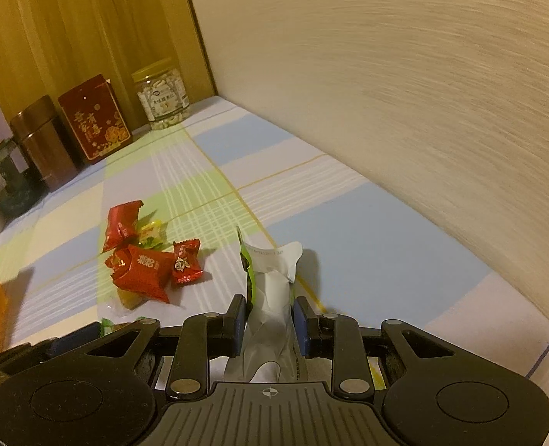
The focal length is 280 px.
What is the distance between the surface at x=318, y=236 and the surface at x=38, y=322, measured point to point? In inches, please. 12.1 inches
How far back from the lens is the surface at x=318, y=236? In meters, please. 0.238 meters
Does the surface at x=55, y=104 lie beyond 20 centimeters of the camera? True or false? true
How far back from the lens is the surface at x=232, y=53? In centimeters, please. 45.5 centimeters
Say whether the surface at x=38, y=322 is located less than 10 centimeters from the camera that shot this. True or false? false
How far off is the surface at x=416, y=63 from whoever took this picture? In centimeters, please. 16.4 centimeters
